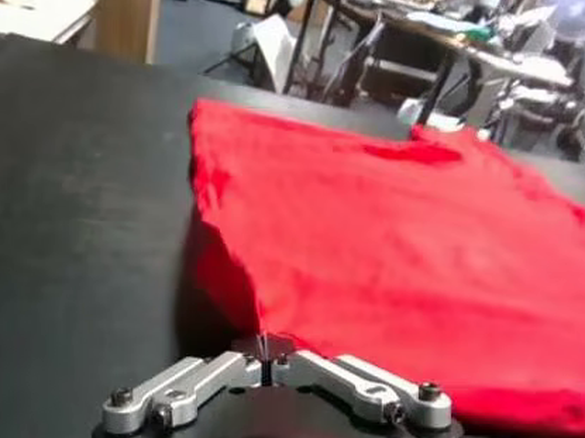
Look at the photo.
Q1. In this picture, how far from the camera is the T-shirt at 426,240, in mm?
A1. 426

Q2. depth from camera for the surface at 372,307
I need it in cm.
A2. 32.2

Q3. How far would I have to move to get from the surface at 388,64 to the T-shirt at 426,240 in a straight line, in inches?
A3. 156.1

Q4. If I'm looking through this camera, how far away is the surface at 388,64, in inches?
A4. 161.2

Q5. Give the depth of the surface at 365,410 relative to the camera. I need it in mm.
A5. 162

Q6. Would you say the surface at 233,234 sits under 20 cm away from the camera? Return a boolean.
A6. False

